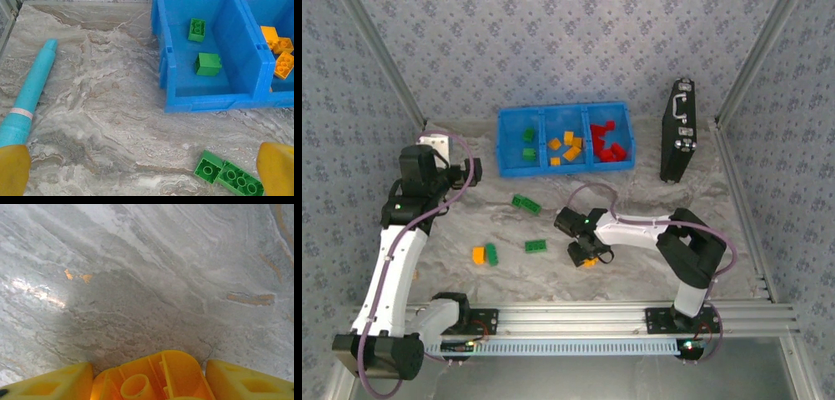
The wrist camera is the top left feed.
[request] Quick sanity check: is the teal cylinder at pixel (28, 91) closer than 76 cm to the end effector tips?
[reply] yes
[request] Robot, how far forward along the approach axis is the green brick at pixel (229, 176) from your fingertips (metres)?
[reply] about 0.173 m
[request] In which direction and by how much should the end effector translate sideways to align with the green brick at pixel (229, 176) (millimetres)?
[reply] 134 mm right
